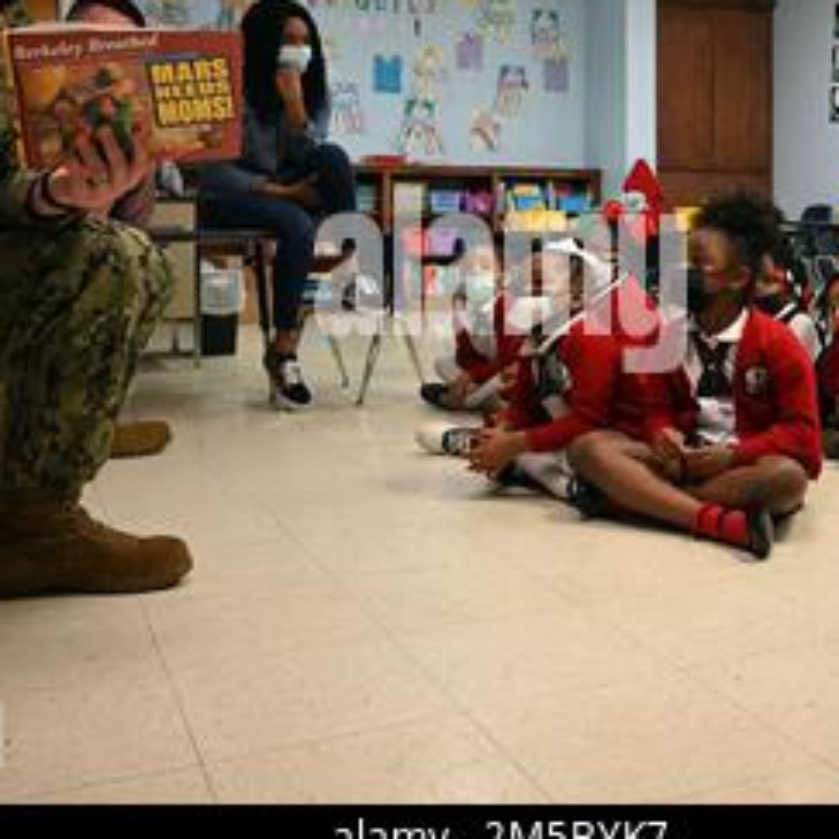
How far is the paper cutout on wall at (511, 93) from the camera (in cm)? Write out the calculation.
Edges: (514, 64), (509, 117)
Physical size ≈ 37.3 cm
Apparent size = √((514 - 509)² + (117 - 64)²) = 53 px
Focal length ≈ 1140 px
Distance from the camera = focal length × physical size / apparent size = 1140 × 37.3 / 53 = 802.3 cm
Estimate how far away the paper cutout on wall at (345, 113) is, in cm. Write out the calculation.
Edges: (347, 79), (347, 138)
Physical size ≈ 38.8 cm
Apparent size = 138 - 79 = 59 px
Distance from the camera = focal length × physical size / apparent size = 1140 × 38.8 / 59 = 749.7 cm
